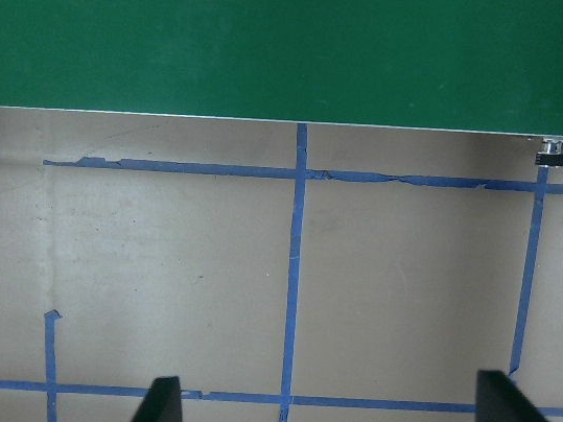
depth at point column 153, row 376:
51.3 cm.
est. distance point column 153, row 376 to point column 226, row 260:
14.9 cm.
point column 408, row 191 depth from viewpoint:
47.8 cm.
camera range to point column 550, row 354:
50.4 cm.
